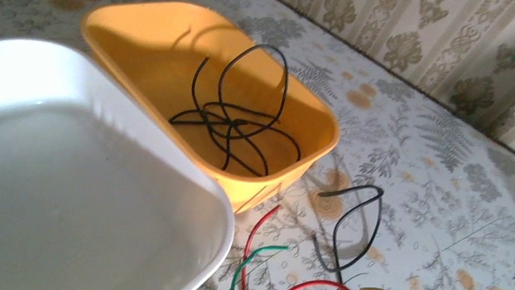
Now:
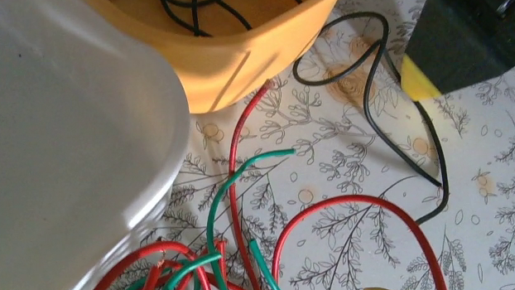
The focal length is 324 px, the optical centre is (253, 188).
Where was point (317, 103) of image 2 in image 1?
[303, 214]
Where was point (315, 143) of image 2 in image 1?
[299, 243]
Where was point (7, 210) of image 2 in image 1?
[91, 266]
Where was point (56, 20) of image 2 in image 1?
[152, 150]
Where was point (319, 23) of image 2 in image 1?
[308, 165]
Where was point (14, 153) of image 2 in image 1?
[99, 227]
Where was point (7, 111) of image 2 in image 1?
[97, 197]
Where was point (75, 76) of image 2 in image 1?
[146, 179]
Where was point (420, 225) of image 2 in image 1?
out of view
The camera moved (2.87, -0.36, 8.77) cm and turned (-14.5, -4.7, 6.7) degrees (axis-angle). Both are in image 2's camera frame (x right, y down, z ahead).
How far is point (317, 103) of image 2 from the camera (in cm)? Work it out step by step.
Same point in image 1: (303, 214)
Lens distortion: small
Without the rotation = (303, 214) rotated by (14.5, 4.7, -6.7) degrees = (330, 123)
Parallax in y = 123 − 103 = 20 px
Pixels from centre = 123 − 188 = -65 px
Depth = (focal length × move down − pixels from centre × move ahead) ÷ parallax = (324 × (-0.36) − (-65) × 8.77) ÷ 20 = (-116.64 − (-570.05)) ÷ 20 = 453.41 ÷ 20 = 22.7 cm
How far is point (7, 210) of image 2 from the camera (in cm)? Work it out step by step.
Same point in image 1: (91, 266)
Lens distortion: small
Without the rotation = (91, 266) rotated by (14.5, 4.7, -6.7) degrees = (133, 197)
Parallax in x = 133 − 7 = 126 px
Pixels from centre = 133 − 253 = -120 px
Depth = (focal length × move right − pixels from centre × move ahead) ÷ parallax = (324 × 2.87 − (-120) × 8.77) ÷ 126 = (929.88 − (-1052.4)) ÷ 126 = 1982.28 ÷ 126 = 15.7 cm
